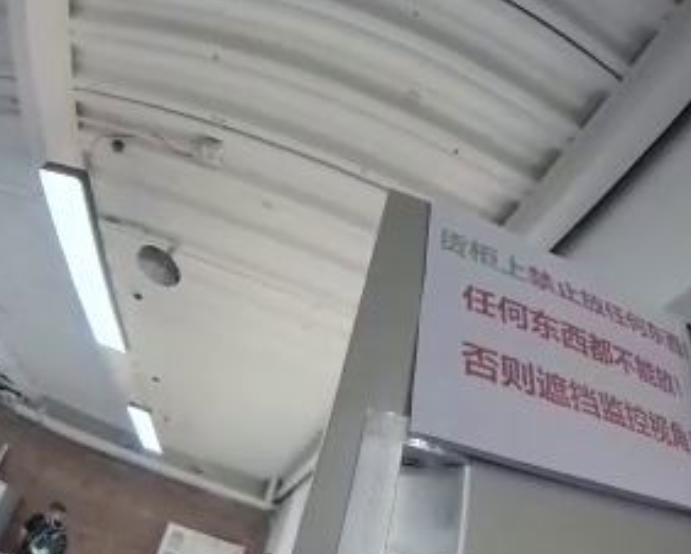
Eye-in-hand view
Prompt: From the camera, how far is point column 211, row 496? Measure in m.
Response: 4.050

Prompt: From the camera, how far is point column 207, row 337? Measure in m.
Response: 2.338

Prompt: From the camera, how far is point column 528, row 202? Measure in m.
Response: 1.287

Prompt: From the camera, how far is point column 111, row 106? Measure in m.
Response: 1.379

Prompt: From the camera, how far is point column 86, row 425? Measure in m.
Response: 3.867

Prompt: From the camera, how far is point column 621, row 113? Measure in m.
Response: 0.936

